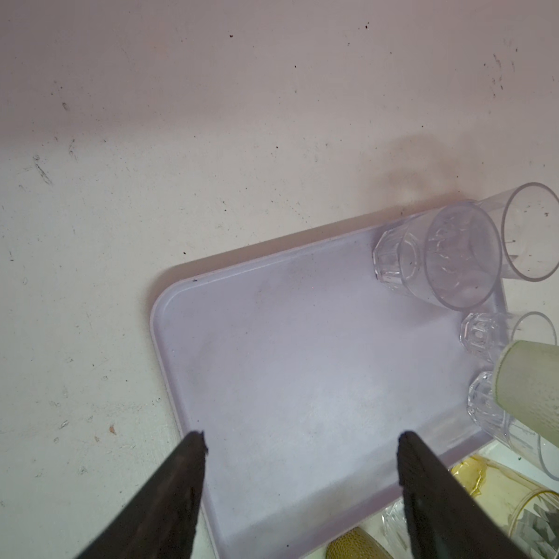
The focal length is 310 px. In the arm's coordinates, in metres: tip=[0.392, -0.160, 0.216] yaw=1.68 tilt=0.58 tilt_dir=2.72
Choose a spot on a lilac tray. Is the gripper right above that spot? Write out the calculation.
Lilac tray: pixel (309, 364)
Going straight down, the gripper lands at: (227, 341)
Error right in the image: about 0.080 m
Error up in the image: about -0.026 m
Image right, in the arm's axes = (cos(yaw), sin(yaw)) = (cos(1.68), sin(1.68)) = (-0.109, 0.994)
Image up, in the arm's axes = (-sin(yaw), cos(yaw)) = (-0.994, -0.109)
Move = error right * image right + error up * image up = 0.080 * (-0.109, 0.994) + (-0.026) * (-0.994, -0.109) = (0.017, 0.082) m
Goal = tip + move = (0.392, -0.160) + (0.017, 0.082) = (0.409, -0.078) m
Distance to move = sqrt(0.017^2 + 0.082^2) = 0.084 m
Lined up (within 0.02 m)? 0.084 >= 0.02, so no
